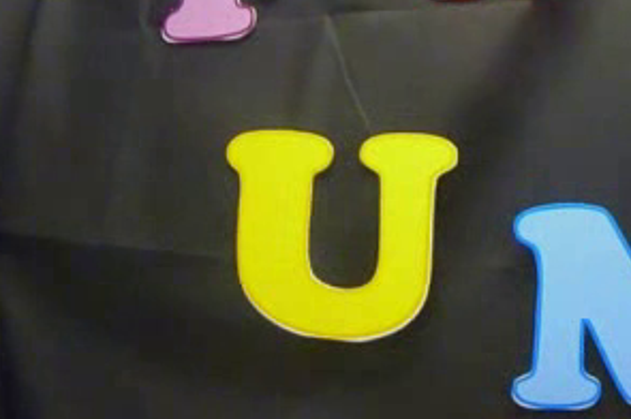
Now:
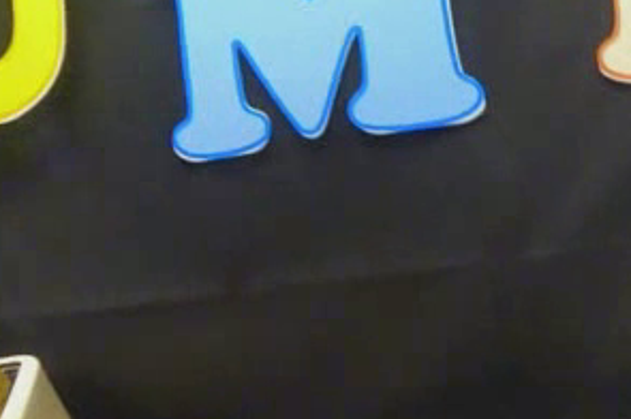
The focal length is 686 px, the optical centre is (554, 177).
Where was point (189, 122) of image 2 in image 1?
[530, 376]
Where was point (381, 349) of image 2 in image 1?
out of view
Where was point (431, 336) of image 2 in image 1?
out of view
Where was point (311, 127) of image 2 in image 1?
out of view
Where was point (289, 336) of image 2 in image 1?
out of view
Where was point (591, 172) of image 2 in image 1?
out of view
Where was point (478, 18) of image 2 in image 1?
out of view
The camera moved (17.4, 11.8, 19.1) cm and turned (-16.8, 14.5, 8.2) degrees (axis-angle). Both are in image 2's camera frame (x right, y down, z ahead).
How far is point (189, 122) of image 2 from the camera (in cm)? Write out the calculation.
Match in image 1: (530, 376)
Lens distortion: too large to triangulate
Depth by eye ≈ 67.7 cm
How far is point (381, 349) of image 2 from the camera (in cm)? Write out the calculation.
Match in image 1: out of view, so can't triangulate
Depth by eye ≈ 76.6 cm
